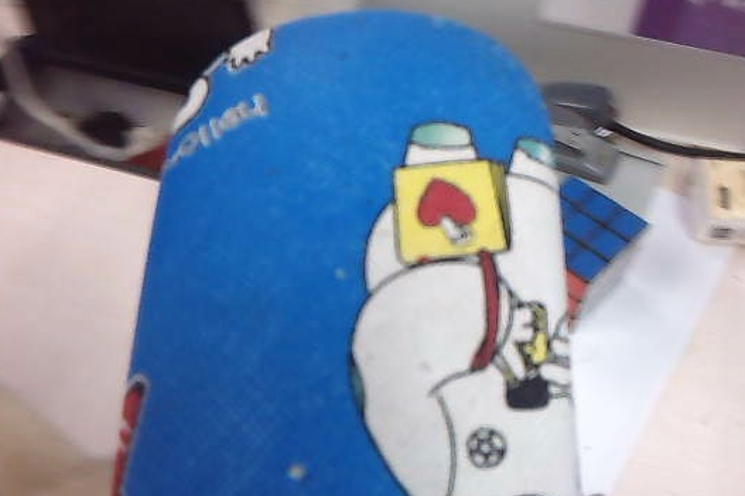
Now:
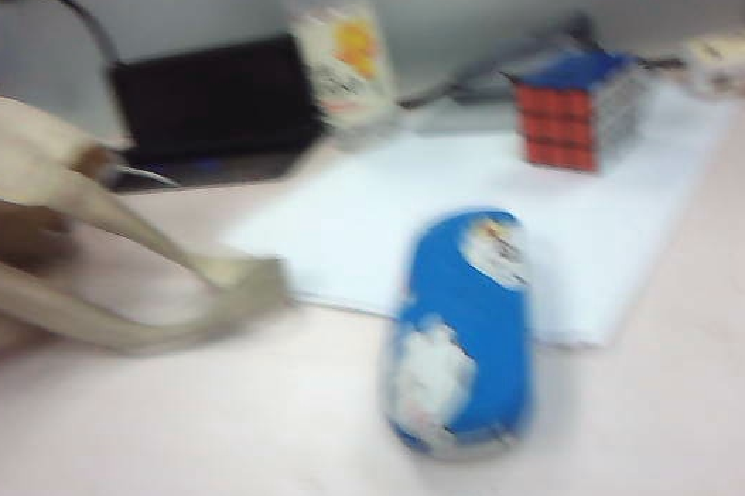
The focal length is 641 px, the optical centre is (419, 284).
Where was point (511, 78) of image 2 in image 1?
hidden
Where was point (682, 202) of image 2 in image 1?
[644, 416]
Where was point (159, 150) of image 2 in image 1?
[61, 56]
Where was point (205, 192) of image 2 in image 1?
[126, 179]
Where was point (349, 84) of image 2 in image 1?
hidden
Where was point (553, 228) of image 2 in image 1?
hidden
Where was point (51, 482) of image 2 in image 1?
out of view
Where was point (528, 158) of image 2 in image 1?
hidden
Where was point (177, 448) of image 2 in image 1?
out of view
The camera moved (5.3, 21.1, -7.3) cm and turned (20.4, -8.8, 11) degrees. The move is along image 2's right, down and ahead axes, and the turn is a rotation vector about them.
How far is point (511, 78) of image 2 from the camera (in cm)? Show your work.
Match in image 1: hidden, so can't triangulate
Depth by eye ≈ 54.6 cm
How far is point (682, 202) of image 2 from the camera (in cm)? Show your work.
Match in image 1: (644, 416)
Lens distortion: small
Corrected for the turn = (644, 416) rotated by (-20.4, 8.8, -11) degrees = (858, 636)
Disparity in y = 636 − 202 = 434 px
Pixels from centre = 636 − 284 = 352 px
Depth = (focal length × move down − pixels from centre × move ahead) ÷ disparity = (641 × 21.1 − 352 × (-7.3)) ÷ 434 = (13525.1 − (-2569.6)) ÷ 434 = 16094.7 ÷ 434 = 37.1 cm
